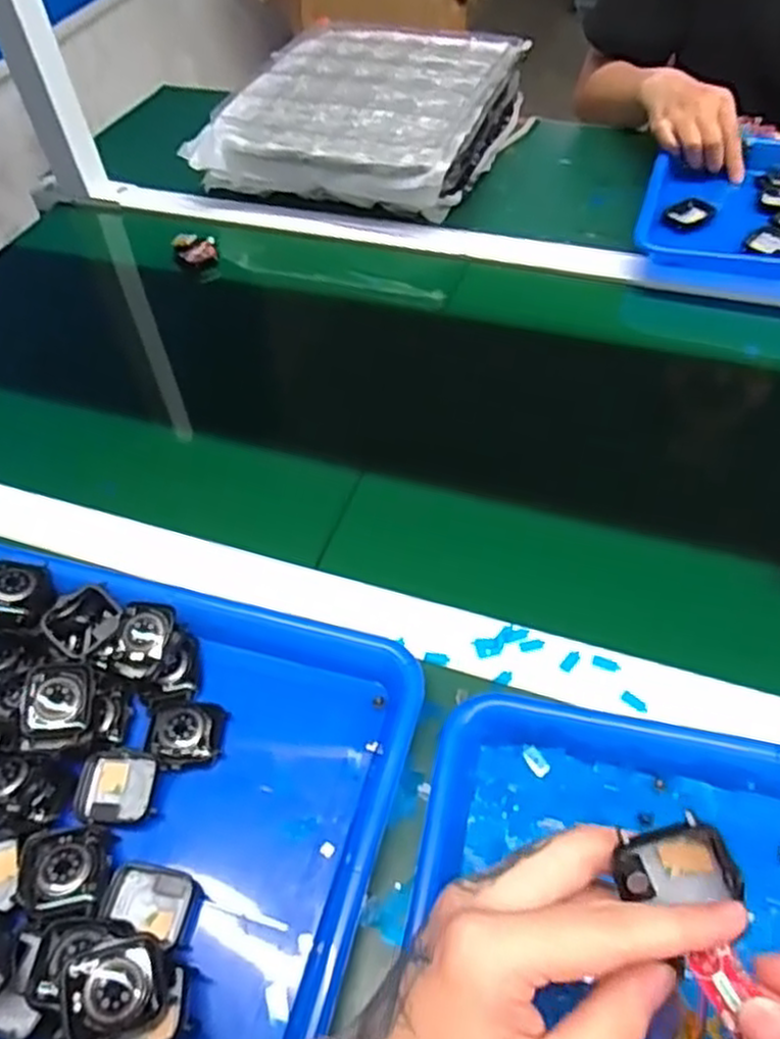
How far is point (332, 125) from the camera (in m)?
0.80
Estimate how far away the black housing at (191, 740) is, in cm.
41.8
